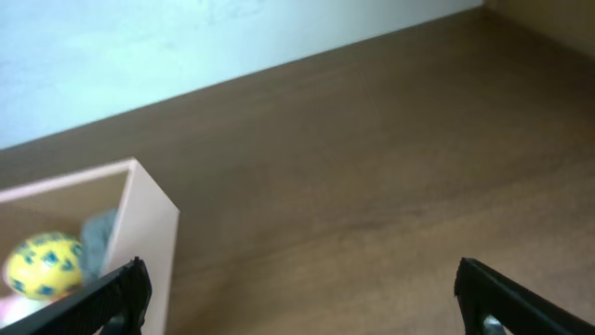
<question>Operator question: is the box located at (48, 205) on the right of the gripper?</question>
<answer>no</answer>
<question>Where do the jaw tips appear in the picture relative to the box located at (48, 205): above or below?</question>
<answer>below</answer>
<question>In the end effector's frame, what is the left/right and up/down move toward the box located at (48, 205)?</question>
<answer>301 millimeters left and 123 millimeters down</answer>
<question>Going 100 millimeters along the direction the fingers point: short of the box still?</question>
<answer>yes</answer>
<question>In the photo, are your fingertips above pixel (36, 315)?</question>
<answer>yes</answer>
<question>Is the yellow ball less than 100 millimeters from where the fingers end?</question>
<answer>no</answer>
